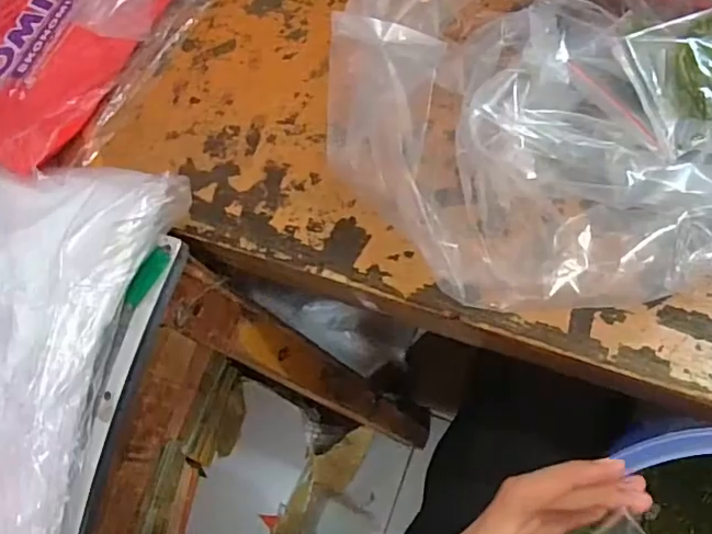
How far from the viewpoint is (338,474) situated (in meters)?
1.089

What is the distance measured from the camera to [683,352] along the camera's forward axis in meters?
0.314

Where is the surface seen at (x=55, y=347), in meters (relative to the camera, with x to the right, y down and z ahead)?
(-0.183, 0.039, 0.374)

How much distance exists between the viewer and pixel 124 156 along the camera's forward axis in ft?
1.567

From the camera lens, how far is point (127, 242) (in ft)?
1.320

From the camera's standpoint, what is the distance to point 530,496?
239mm

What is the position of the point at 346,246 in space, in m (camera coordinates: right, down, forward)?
(-0.006, -0.012, 0.392)

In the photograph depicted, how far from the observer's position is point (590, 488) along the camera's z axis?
0.236 meters

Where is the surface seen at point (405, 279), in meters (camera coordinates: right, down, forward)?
(0.027, 0.007, 0.374)

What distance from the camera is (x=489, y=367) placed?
0.530m

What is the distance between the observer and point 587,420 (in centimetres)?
52.2

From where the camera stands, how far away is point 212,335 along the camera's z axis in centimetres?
46.9
